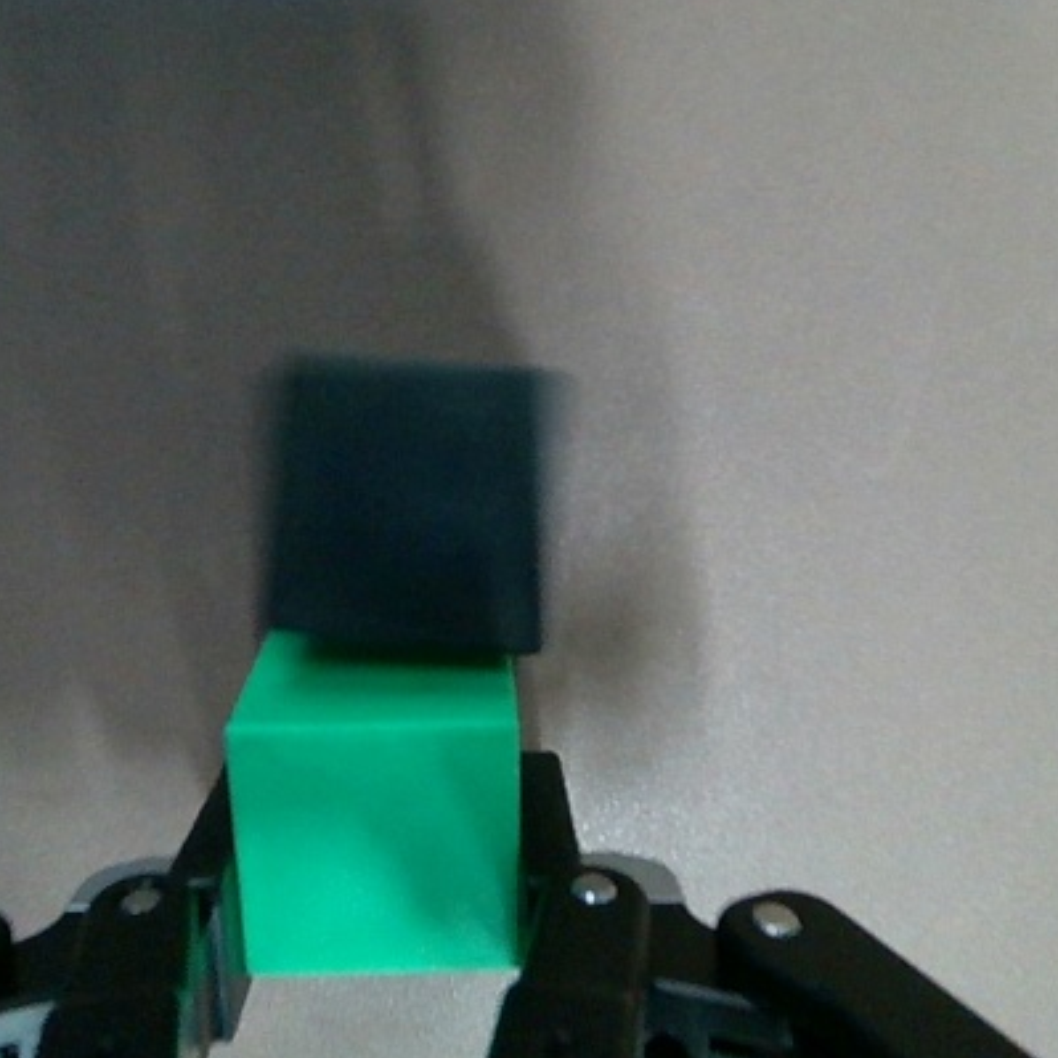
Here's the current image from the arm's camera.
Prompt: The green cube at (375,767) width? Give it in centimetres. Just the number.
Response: 3.5

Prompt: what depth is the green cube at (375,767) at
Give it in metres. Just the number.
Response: 0.125

